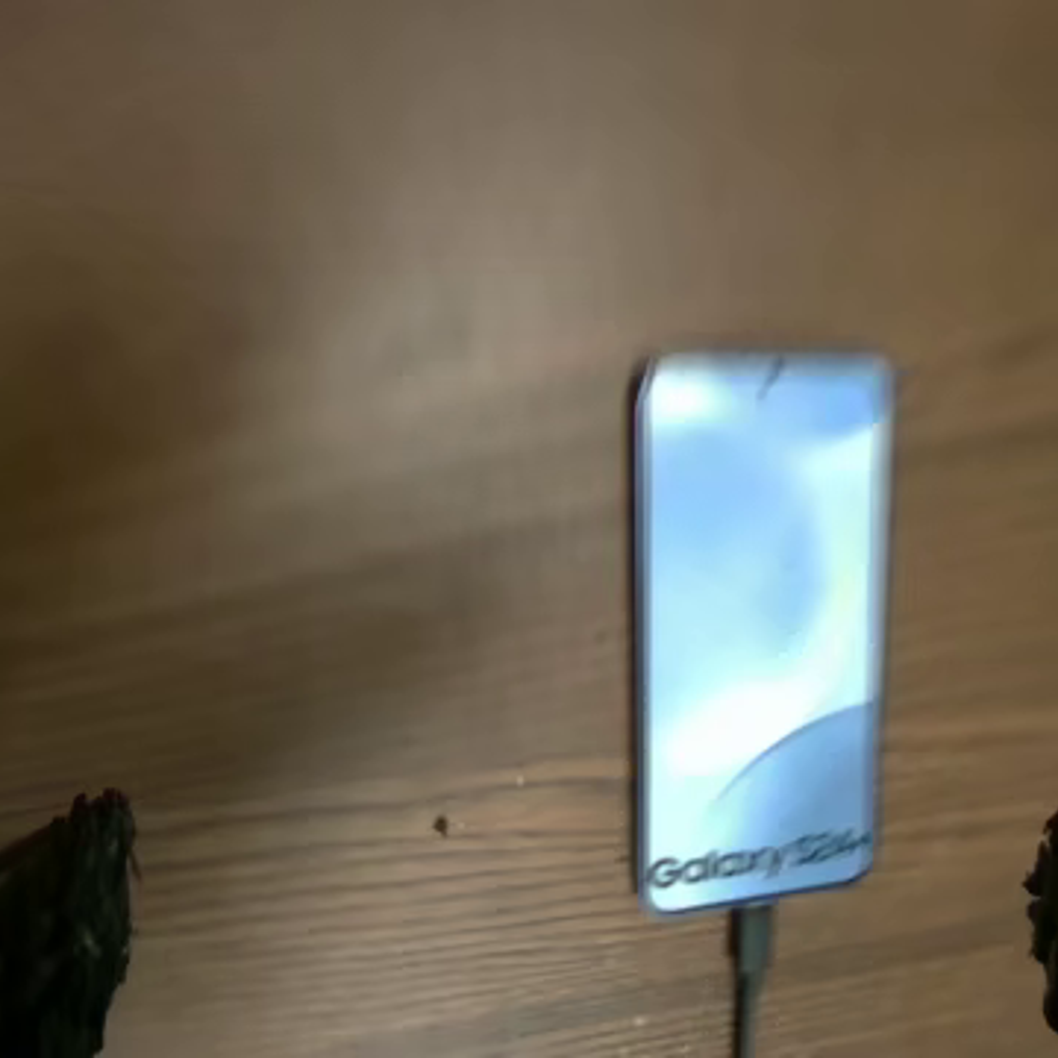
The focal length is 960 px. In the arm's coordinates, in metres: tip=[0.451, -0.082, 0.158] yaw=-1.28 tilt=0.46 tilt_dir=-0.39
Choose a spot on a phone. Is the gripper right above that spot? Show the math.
Phone: at (762, 424)
Spot straight below the gripper: (404, 599)
Offset right in the image ≈ 0.096 m
Offset up in the image ≈ 0.046 m
Image right, in the arm's axes = (cos(yaw), sin(yaw)) = (cos(-1.28), sin(-1.28)) = (0.287, -0.958)
Image up, in the arm's axes = (-sin(yaw), cos(yaw)) = (0.958, 0.287)
Move = offset right × image right + offset up × image up = 0.096 × (0.287, -0.958) + 0.046 × (0.958, 0.287) = (0.072, -0.079) m
Goal = tip + move = (0.451, -0.082) + (0.072, -0.079) = (0.523, -0.161) m
Length of the move = √(0.072² + (-0.079)²) = 0.107 m
Lined up (within 0.02 m)? 0.107 ≥ 0.02, so no
